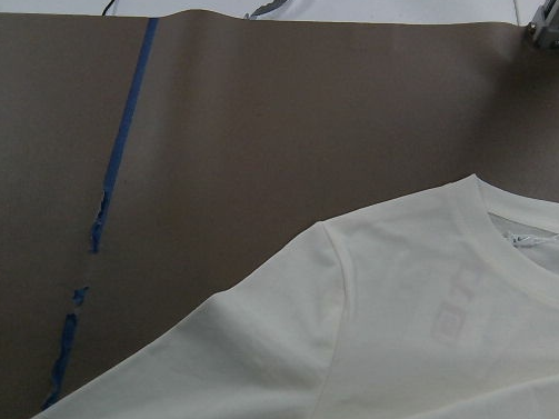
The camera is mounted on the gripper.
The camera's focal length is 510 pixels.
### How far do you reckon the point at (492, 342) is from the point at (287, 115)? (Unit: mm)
roughly 245mm

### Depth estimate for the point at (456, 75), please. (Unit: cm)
roughly 47.0cm

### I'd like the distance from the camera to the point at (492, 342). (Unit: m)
roughly 0.364m

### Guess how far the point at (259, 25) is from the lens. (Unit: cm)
roughly 50.8cm

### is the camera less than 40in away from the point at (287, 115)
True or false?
true

